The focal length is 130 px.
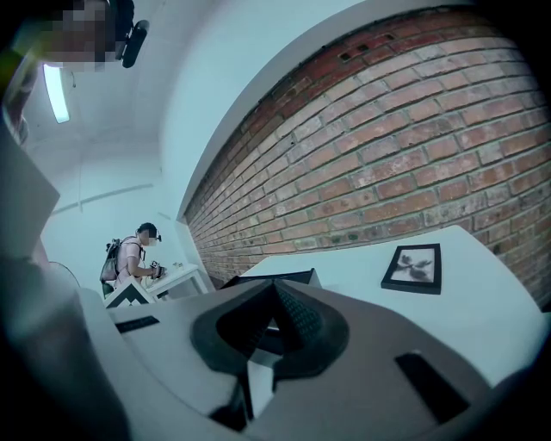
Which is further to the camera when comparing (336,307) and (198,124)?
(198,124)

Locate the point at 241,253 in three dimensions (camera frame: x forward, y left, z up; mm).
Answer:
(899, 255, -254)

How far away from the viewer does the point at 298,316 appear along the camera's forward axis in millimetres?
72

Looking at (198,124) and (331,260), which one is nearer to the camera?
(331,260)

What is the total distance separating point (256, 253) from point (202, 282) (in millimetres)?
820

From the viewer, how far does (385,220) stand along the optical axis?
0.329 metres

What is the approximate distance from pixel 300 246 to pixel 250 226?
333 millimetres

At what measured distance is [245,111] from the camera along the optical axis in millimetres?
471

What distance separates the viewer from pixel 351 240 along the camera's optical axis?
412 millimetres

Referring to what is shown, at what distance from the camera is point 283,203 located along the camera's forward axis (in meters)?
0.553

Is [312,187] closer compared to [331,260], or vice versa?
[331,260]

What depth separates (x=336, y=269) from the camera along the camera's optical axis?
340 mm

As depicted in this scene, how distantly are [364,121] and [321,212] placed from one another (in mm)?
327

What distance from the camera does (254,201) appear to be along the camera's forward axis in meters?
0.667

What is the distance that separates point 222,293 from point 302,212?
0.455 metres

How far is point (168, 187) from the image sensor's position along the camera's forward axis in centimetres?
154.1

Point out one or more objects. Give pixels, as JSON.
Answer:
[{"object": "person", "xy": [128, 257]}]

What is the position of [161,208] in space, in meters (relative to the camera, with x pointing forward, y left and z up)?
(1.609, 1.774, 0.158)
